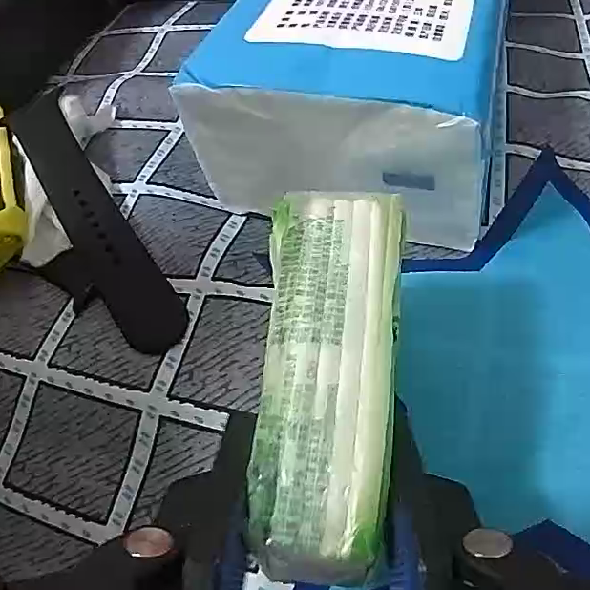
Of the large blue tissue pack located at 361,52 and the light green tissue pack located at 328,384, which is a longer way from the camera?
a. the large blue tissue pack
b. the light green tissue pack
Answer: a
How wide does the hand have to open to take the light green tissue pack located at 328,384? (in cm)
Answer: 2.3 centimeters
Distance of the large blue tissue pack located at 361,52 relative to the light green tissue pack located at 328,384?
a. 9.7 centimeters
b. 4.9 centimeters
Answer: a
